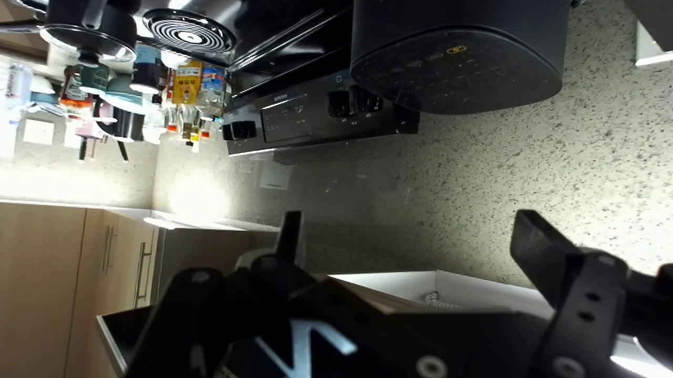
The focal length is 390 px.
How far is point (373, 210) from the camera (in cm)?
87.6
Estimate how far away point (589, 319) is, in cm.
8.6
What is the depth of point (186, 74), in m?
1.187
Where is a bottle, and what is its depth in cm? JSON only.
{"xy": [211, 93], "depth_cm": 121.8}
